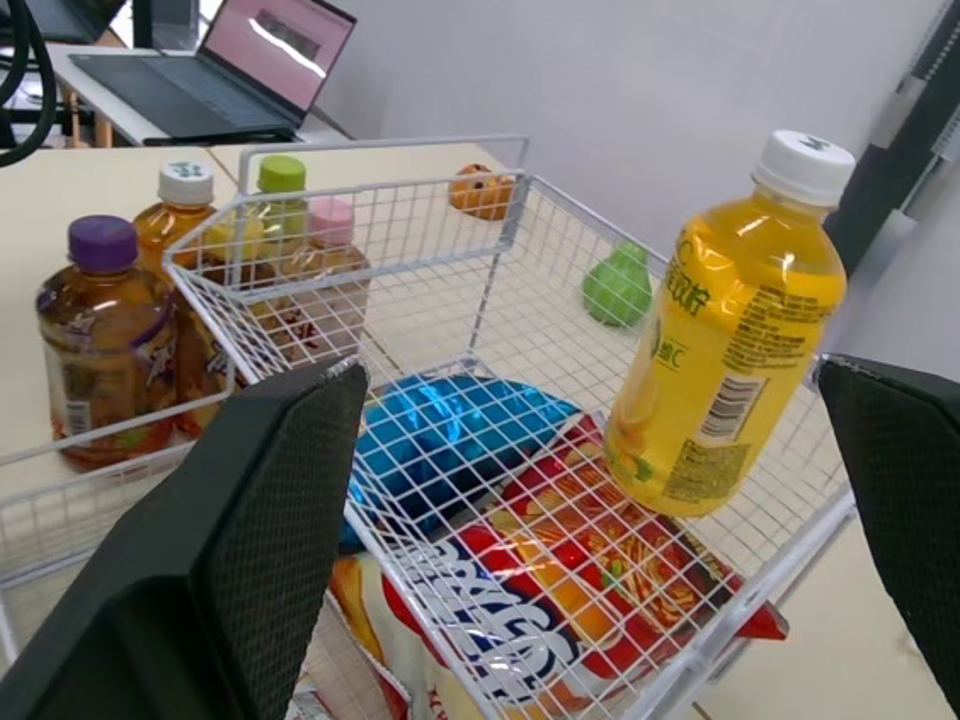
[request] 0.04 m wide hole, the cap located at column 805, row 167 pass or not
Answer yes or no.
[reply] yes
